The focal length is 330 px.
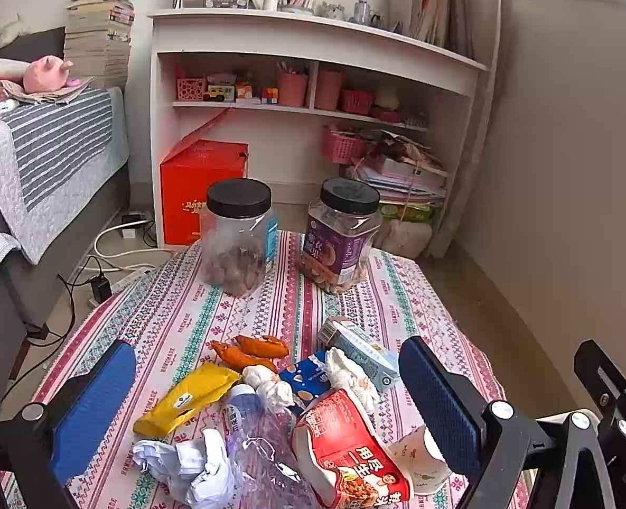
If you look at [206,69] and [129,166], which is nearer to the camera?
[206,69]

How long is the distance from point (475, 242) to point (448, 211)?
16.1cm

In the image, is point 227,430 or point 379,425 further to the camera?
point 379,425

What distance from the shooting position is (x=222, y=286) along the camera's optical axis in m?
0.502

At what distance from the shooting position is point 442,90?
3.410 ft

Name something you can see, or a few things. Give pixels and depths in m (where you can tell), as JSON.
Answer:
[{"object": "red box", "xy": [195, 188], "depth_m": 0.941}, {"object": "yellow wrapper", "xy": [185, 399], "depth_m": 0.312}, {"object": "patterned tablecloth", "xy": [179, 304], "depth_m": 0.459}, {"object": "crushed clear bottle", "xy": [269, 473]}, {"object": "red noodle cup", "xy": [348, 452], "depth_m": 0.277}]

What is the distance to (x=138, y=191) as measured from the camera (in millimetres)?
1203

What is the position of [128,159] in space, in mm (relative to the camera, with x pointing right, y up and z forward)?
(-733, 389, 1115)

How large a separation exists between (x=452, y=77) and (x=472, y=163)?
0.287 metres

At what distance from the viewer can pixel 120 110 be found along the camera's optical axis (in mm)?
903

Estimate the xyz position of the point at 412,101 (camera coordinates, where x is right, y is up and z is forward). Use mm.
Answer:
(416, 602, 1152)

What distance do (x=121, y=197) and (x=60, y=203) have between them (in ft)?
1.601

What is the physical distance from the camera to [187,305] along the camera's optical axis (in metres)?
0.459

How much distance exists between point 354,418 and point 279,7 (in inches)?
46.95

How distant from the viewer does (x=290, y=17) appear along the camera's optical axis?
633 millimetres

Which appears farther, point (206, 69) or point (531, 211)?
point (206, 69)

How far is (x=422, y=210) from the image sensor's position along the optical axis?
3.554ft

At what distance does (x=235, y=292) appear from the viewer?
0.494 meters
